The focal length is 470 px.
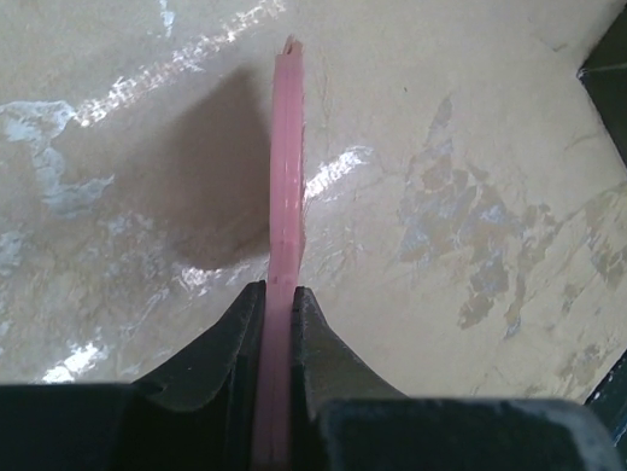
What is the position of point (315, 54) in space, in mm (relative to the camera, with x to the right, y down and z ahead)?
(1, -105, 270)

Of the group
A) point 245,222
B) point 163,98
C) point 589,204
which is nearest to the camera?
point 163,98

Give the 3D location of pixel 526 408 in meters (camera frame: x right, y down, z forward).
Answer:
(0.015, 0.013, 0.035)

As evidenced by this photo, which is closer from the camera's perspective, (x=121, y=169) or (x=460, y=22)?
(x=121, y=169)

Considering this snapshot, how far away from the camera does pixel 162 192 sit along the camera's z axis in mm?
243

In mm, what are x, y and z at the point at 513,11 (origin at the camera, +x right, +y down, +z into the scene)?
(146, -163, 337)

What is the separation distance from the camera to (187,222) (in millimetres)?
251

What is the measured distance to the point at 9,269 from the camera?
216 mm

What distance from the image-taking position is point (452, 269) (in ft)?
1.147

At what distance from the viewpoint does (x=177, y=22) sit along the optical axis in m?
0.232

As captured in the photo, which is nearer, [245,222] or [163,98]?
[163,98]

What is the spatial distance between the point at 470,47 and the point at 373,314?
197mm

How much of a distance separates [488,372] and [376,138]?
0.721 ft

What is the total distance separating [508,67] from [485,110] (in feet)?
0.127

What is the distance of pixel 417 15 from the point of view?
299 mm

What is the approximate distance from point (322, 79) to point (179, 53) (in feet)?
0.275

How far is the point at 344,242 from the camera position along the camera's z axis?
301 mm

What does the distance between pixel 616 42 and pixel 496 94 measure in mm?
122

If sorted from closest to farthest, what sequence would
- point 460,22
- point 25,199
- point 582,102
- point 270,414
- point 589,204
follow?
point 270,414, point 25,199, point 460,22, point 582,102, point 589,204

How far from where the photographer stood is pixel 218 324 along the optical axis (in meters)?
0.108

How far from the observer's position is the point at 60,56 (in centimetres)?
21.1

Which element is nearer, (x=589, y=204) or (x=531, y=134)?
(x=531, y=134)

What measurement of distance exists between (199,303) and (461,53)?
240 mm
